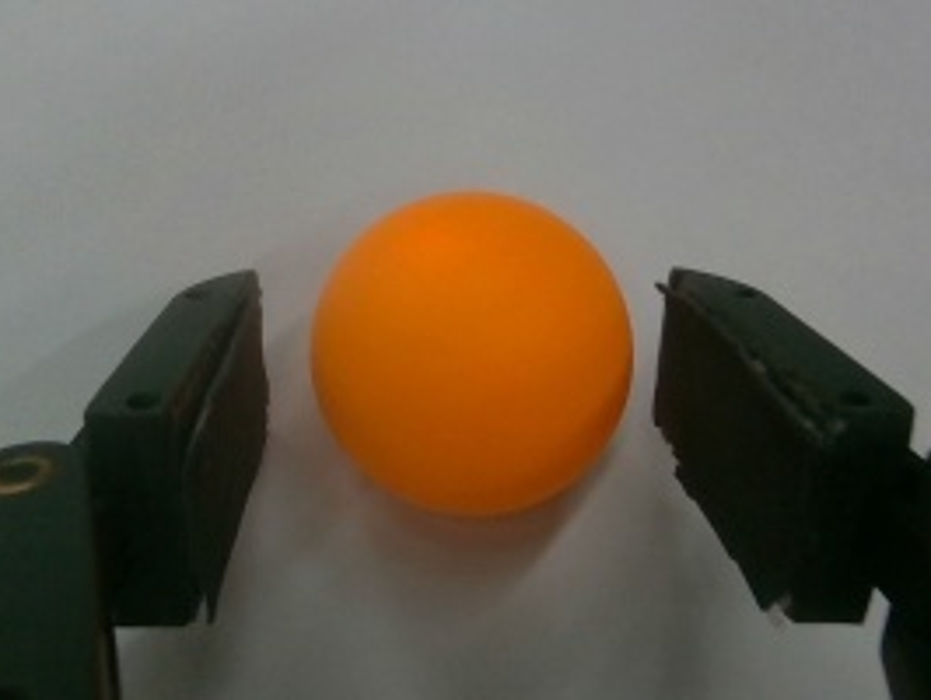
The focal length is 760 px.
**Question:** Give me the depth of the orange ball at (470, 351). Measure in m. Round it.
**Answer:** 0.08 m.

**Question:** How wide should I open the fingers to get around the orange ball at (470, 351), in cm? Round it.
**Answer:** 4 cm.

